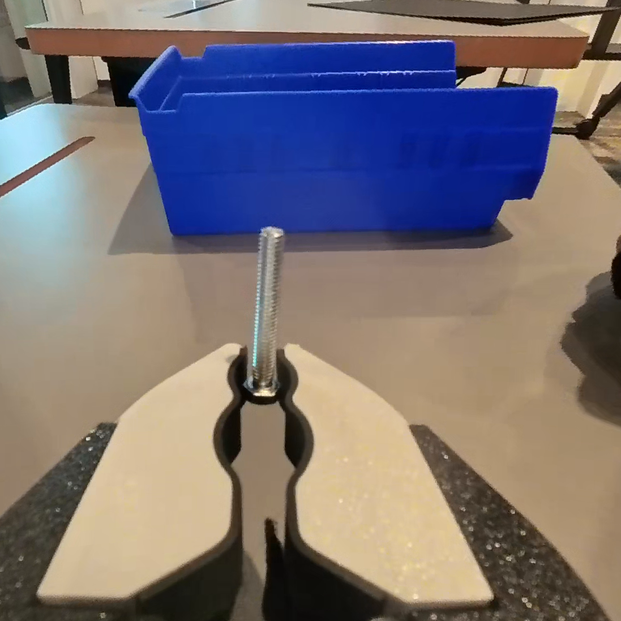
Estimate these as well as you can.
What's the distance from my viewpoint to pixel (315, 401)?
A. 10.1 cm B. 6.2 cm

A.

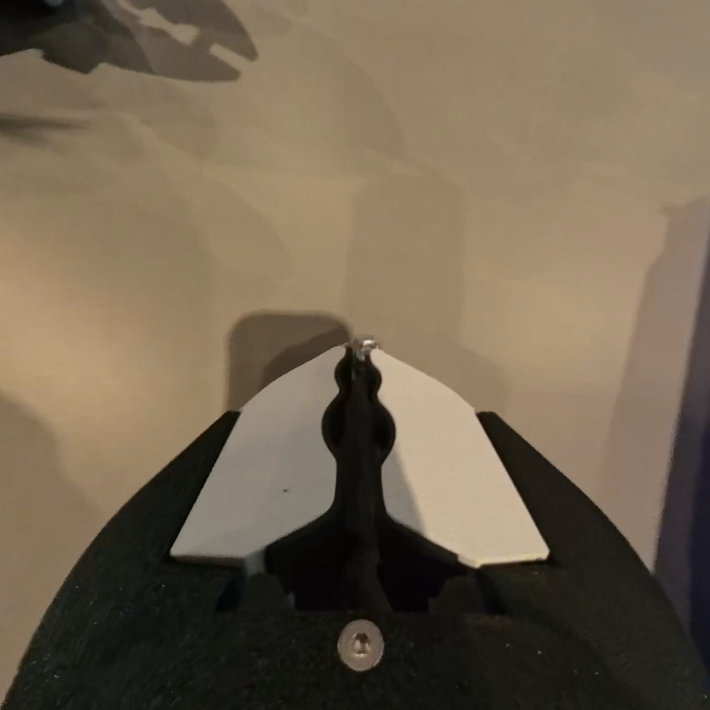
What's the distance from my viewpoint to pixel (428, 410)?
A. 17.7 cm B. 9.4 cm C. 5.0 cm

B.

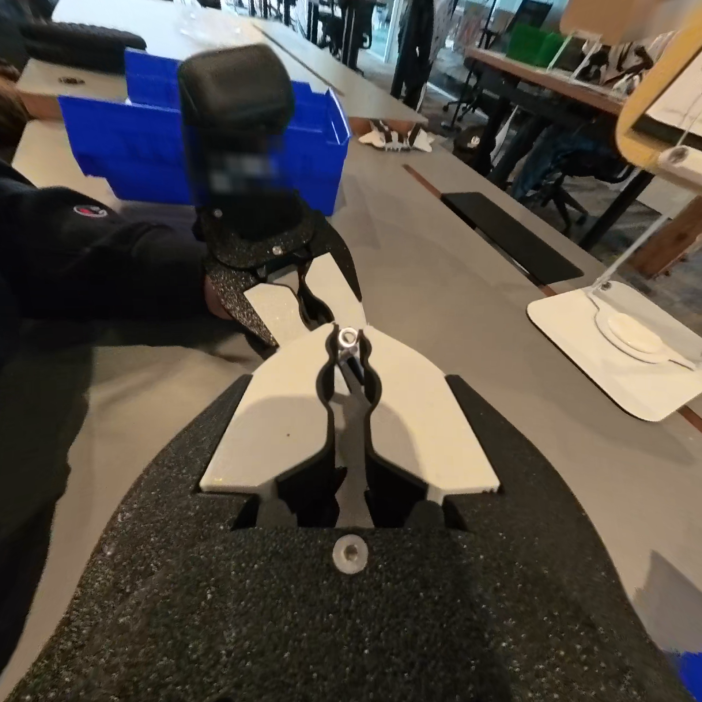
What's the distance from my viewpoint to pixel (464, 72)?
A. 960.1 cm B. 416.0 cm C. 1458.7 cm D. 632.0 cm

B.

